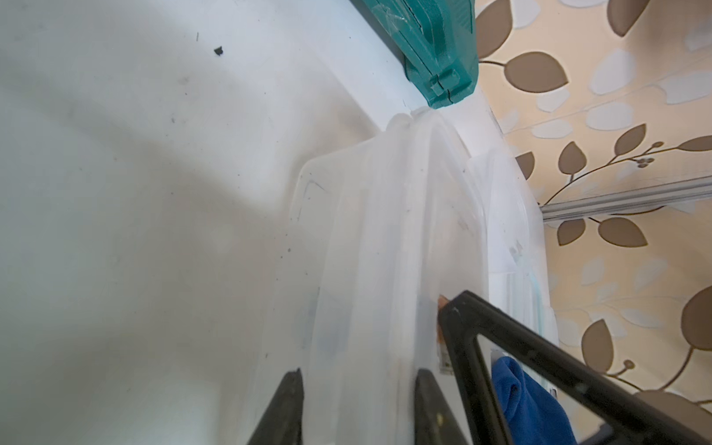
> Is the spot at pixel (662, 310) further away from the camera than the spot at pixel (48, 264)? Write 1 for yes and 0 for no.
1
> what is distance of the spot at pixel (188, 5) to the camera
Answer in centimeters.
The camera's distance to the spot at pixel (188, 5) comes out to 14.6 centimetres.
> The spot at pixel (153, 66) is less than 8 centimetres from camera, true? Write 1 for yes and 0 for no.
0
